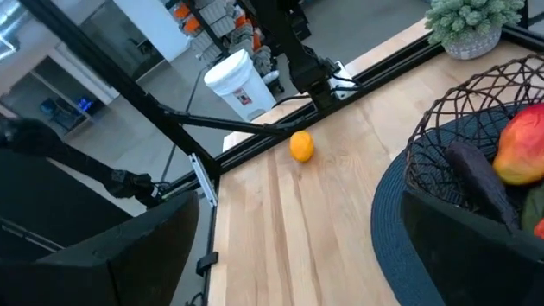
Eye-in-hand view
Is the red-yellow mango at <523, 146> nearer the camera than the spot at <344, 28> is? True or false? true
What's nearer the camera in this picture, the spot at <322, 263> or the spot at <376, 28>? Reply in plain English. The spot at <322, 263>, I think.
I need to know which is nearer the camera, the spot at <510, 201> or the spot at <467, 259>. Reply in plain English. The spot at <467, 259> is in front.
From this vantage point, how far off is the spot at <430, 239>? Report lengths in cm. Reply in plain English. Roughly 8.9 cm from the viewpoint.
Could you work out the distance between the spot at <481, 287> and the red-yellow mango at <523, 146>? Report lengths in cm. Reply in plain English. 36.4 cm or so.
